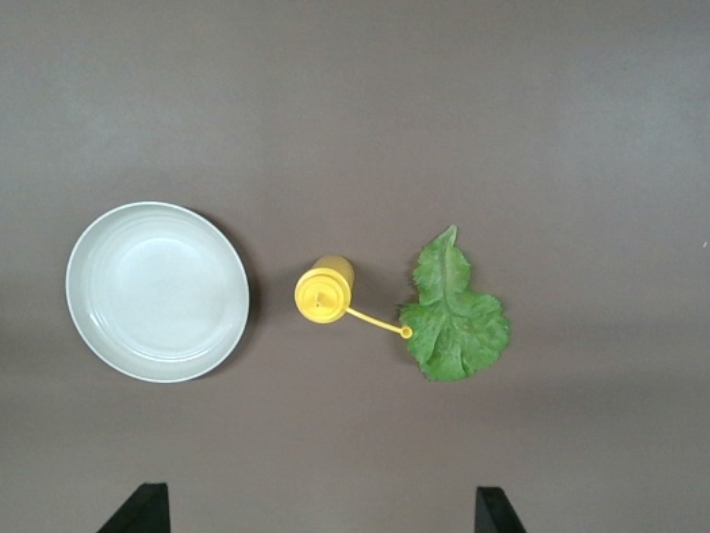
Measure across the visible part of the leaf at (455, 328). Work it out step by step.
Real size ≈ 13.8 cm
Edges: (418, 264), (479, 369)
Size in pixels = sqrt((479 - 418)^2 + (369 - 264)^2) = 121 px
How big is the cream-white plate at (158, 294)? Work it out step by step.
Real size ≈ 19.6 cm
Edges: (66, 292), (248, 292)
Size in pixels = 248 - 66 = 182 px
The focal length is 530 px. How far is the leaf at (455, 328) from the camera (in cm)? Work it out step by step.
Depth = focal length * real size / size in pixels = 530 * 13.8 / 121 = 60.4 cm
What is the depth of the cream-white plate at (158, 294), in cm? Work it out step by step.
Depth = focal length * real size / size in pixels = 530 * 19.6 / 182 = 57.1 cm
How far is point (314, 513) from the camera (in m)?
0.640
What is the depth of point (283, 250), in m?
0.575
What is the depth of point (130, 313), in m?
0.584
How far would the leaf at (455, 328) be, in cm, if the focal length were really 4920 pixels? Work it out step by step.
Depth = focal length * real size / size in pixels = 4920 * 13.8 / 121 = 561.1 cm
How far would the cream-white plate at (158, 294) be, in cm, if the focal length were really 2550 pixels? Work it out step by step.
Depth = focal length * real size / size in pixels = 2550 * 19.6 / 182 = 274.6 cm
